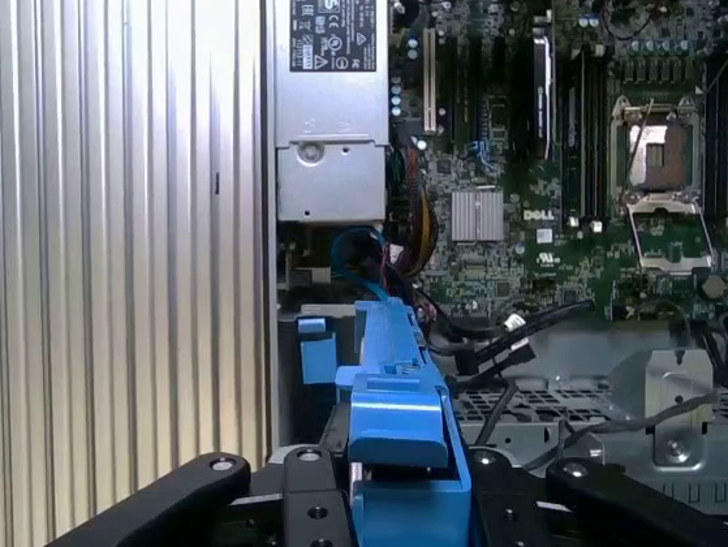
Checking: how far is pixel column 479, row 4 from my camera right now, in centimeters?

43.0 cm

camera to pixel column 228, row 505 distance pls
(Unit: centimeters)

10.1 cm

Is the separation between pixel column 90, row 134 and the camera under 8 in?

No

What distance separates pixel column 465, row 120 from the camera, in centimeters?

43.8 cm

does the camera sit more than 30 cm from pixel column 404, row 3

Yes

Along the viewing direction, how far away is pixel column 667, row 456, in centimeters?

37.8 cm

